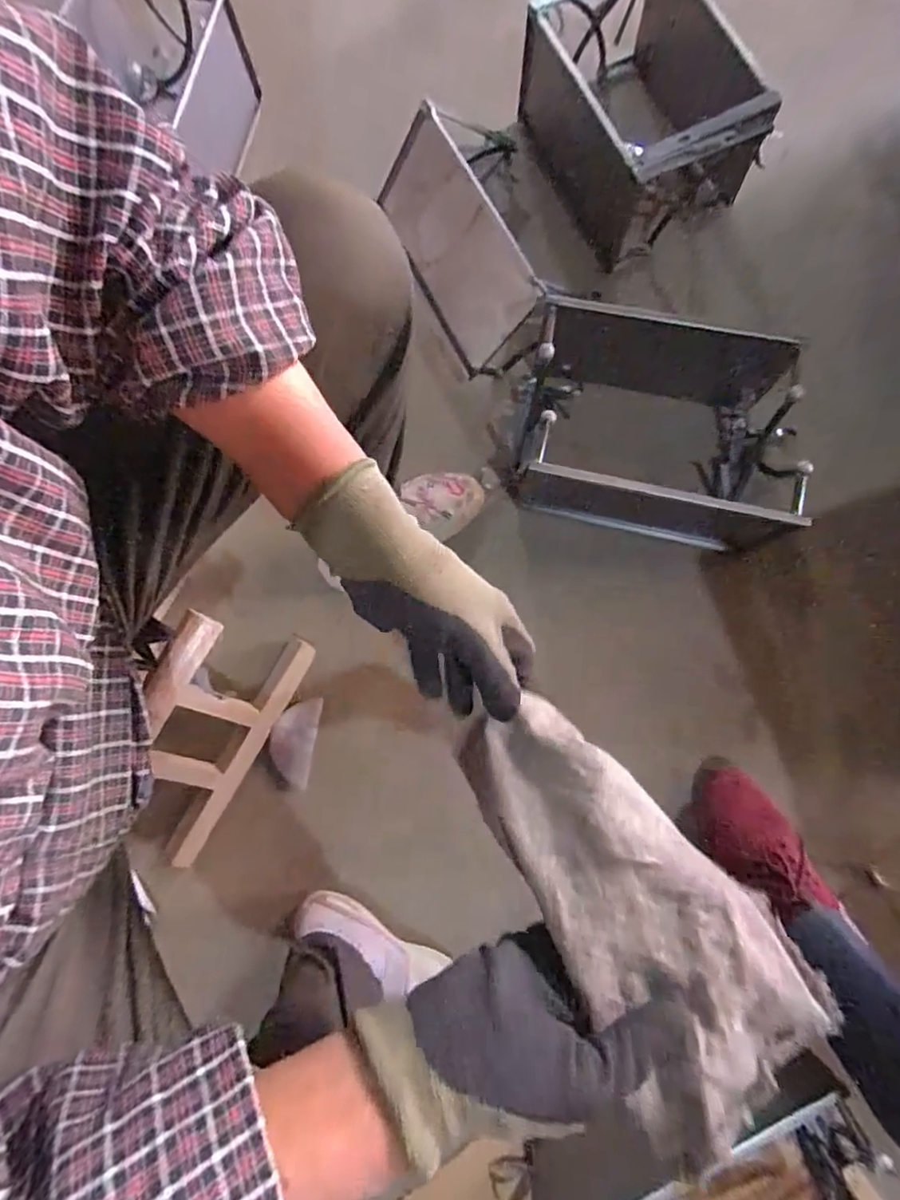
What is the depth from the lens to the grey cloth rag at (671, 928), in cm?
30.2
